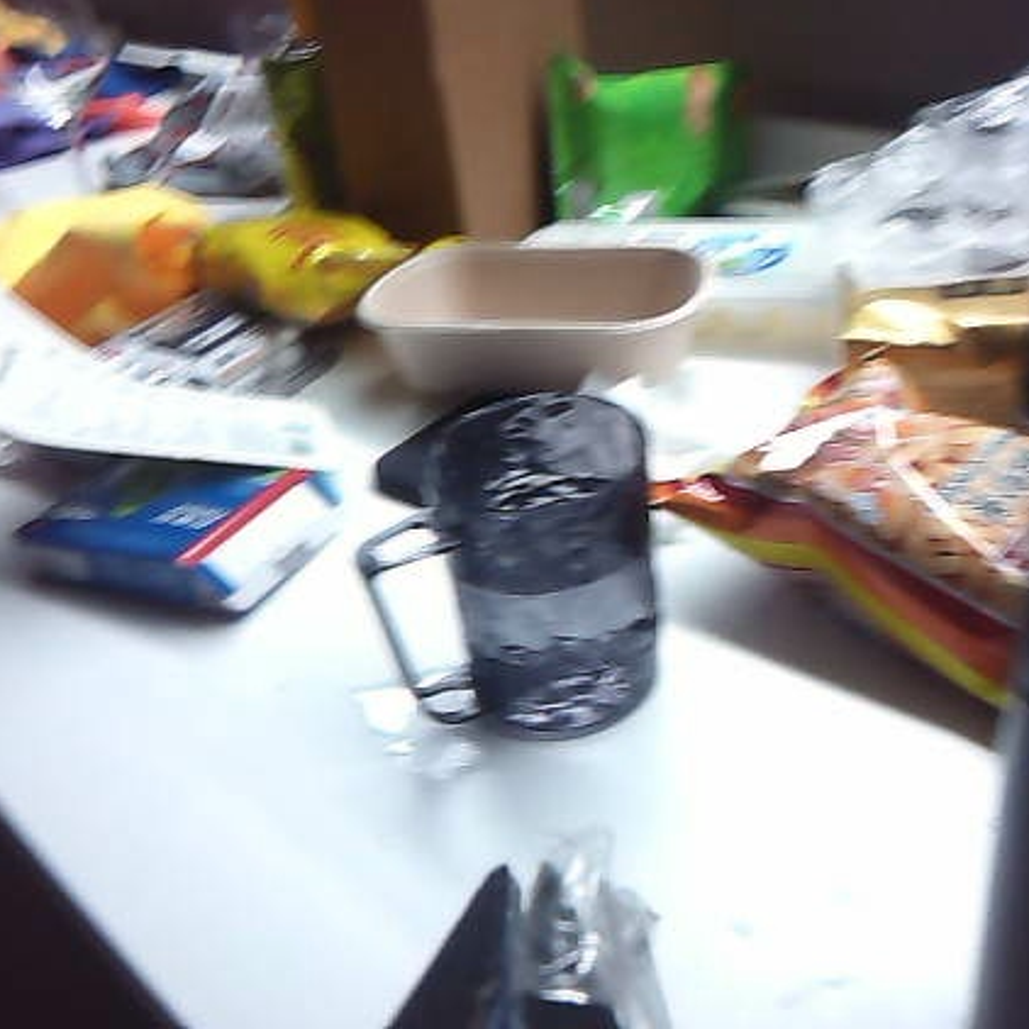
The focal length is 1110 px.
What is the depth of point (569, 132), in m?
0.735
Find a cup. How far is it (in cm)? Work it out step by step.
Pixel: (537, 454)
Opposite edges: (495, 403), (517, 733)
Size in pixels = √((517 − 495)² + (733 − 403)²) = 331 px
Real size ≈ 11.5 cm
Depth = focal length × real size / size in pixels = 1110 × 11.5 / 331 = 38.6 cm
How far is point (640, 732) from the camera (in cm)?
38.3
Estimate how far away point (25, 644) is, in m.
0.456
